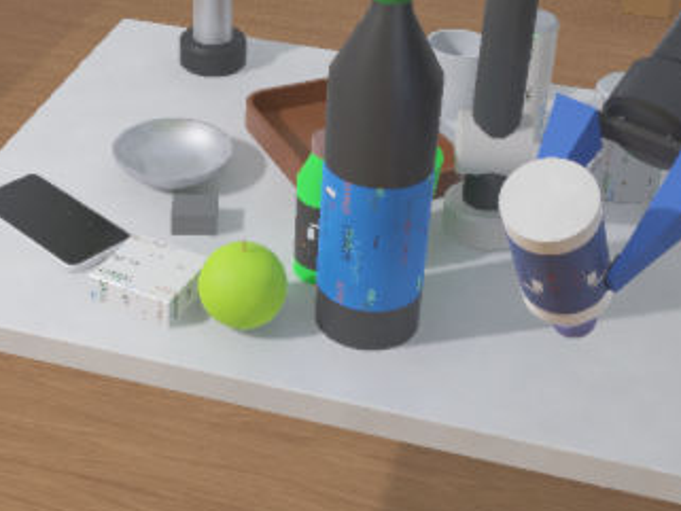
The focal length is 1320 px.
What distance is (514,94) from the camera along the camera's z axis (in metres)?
1.14

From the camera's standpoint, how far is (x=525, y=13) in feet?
3.60

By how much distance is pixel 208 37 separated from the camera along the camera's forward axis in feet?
4.77

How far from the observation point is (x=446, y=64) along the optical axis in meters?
1.38

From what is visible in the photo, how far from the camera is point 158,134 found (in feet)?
4.36

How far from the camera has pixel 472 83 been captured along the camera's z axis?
1.40m

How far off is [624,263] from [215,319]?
385 millimetres

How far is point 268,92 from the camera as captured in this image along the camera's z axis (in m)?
1.39

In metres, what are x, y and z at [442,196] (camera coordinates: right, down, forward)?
(0.098, -0.058, 1.290)

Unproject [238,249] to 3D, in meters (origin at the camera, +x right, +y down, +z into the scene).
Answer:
(-0.083, -0.005, 1.082)

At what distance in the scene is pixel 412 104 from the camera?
38.11 inches

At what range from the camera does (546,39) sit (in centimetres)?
131.6

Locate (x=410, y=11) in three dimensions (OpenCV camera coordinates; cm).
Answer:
(5.2, -17.8, 95.9)
